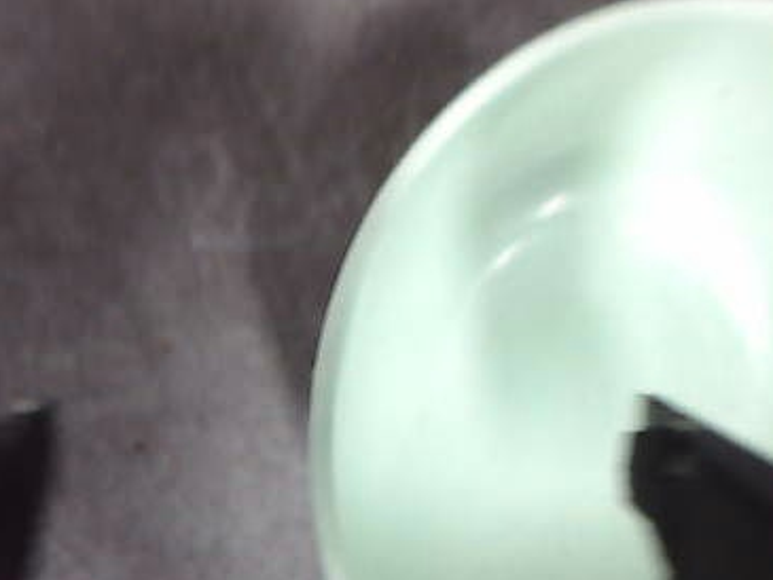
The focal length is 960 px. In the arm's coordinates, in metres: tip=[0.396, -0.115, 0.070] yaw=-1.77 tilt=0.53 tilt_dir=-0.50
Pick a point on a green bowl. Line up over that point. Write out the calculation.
Green bowl: at (716, 202)
Where the gripper would land: (337, 428)
Gap right in the image ≈ 0.082 m
Gap up in the image ≈ 0.041 m
Image right, in the arm's axes = (cos(yaw), sin(yaw)) = (cos(-1.77), sin(-1.77)) = (-0.198, -0.980)
Image up, in the arm's axes = (-sin(yaw), cos(yaw)) = (0.980, -0.198)
Move = gap right * image right + gap up * image up = 0.082 * (-0.198, -0.980) + 0.041 * (0.980, -0.198) = (0.024, -0.088) m
Target = tip + move = (0.396, -0.115) + (0.024, -0.088) = (0.420, -0.203) m
Length of the move = sqrt(0.024^2 + (-0.088)^2) = 0.091 m
Lined up already (within 0.02 m)? 0.091 >= 0.02, so no
